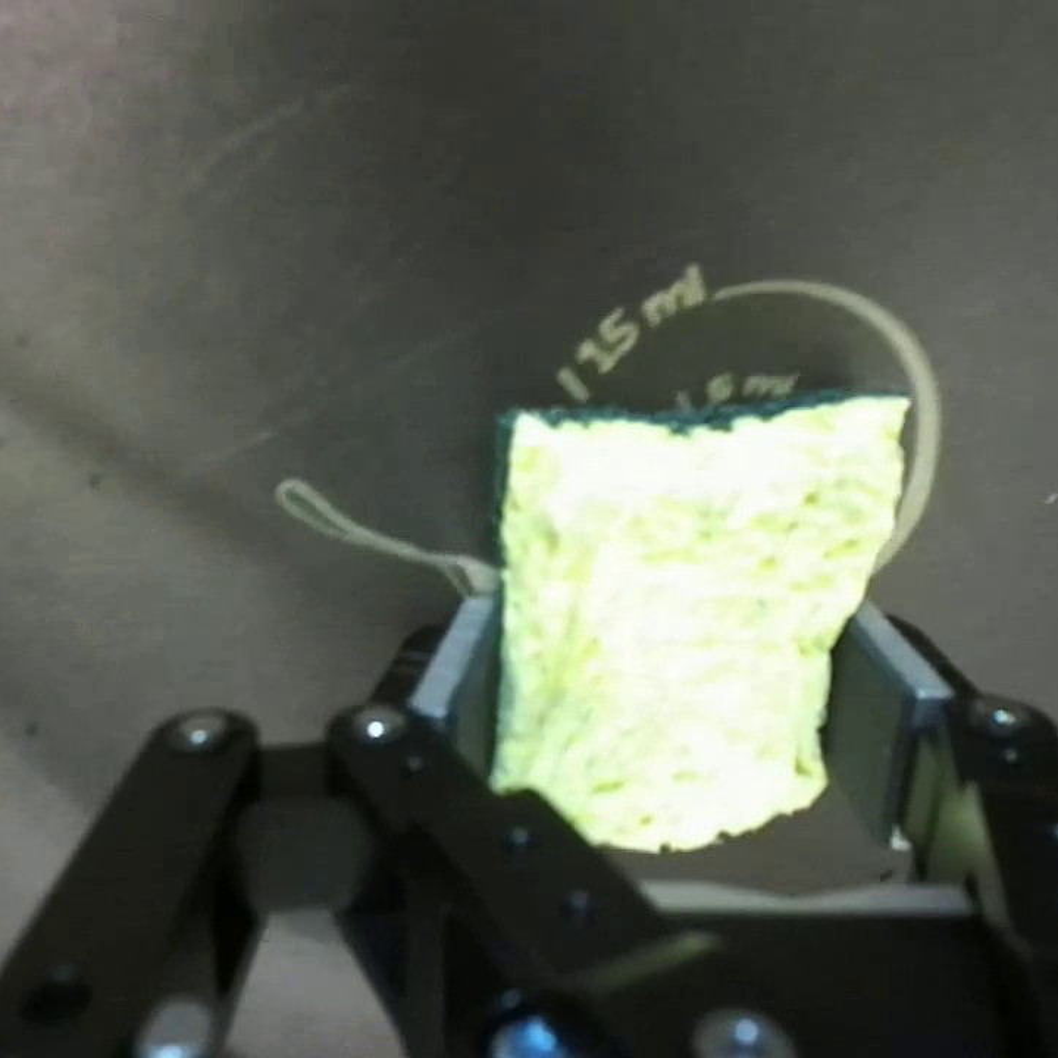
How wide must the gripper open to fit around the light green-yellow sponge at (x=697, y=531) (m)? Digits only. 0.048
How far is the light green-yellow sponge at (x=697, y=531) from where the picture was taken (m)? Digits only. 0.137
